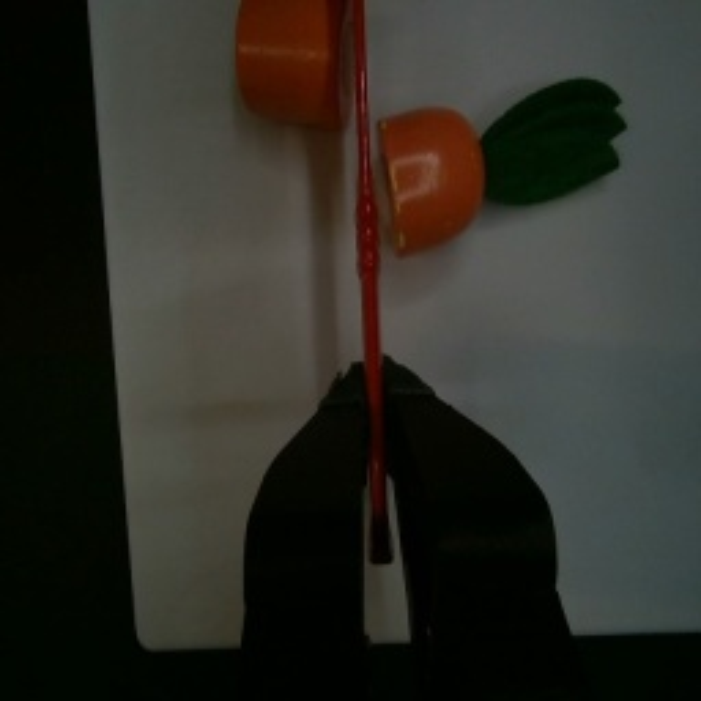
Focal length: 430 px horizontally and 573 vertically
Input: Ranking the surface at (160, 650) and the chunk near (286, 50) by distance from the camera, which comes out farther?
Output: The surface at (160, 650)
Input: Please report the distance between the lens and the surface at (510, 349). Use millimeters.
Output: ~179 millimeters
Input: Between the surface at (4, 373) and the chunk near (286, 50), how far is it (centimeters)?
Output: ~17.2 centimeters
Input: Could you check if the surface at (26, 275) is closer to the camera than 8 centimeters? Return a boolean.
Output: False
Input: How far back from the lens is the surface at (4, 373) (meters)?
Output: ~0.199 meters
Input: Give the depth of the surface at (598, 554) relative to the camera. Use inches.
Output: ~7.0 inches
